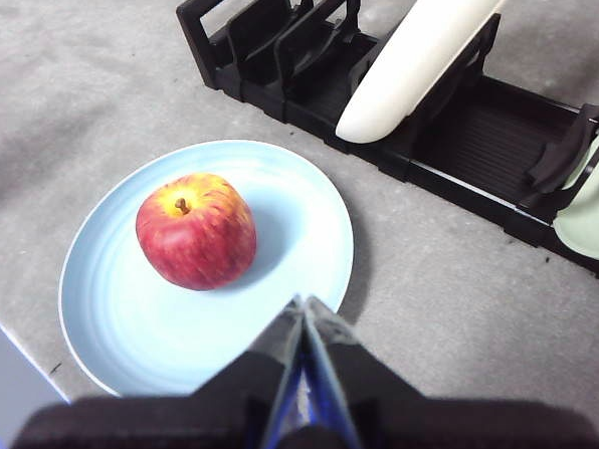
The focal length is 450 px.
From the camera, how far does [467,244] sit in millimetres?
308

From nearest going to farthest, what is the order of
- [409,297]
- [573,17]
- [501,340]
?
[501,340] < [409,297] < [573,17]

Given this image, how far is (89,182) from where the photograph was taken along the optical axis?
15.24 inches

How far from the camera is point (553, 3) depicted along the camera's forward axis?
0.43 meters

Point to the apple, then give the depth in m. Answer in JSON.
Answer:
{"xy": [196, 231], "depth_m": 0.263}

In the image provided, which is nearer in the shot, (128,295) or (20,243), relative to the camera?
(128,295)

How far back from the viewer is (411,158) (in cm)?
32.4

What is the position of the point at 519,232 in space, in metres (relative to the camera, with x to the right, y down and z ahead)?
(0.145, 0.005, 0.300)

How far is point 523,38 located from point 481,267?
23.9 centimetres

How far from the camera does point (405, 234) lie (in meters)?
0.32

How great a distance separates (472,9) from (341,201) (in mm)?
146

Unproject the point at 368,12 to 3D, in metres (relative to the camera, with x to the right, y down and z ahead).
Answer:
(0.070, -0.216, 0.460)

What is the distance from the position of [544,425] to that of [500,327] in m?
0.24

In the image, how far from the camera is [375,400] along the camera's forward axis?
0.204 ft

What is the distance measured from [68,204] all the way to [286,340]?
33.5 centimetres

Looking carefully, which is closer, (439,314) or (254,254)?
(439,314)

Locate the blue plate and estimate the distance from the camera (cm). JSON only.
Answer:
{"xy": [297, 243], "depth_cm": 32.4}

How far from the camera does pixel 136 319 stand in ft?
1.01

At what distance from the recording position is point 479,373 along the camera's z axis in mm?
264
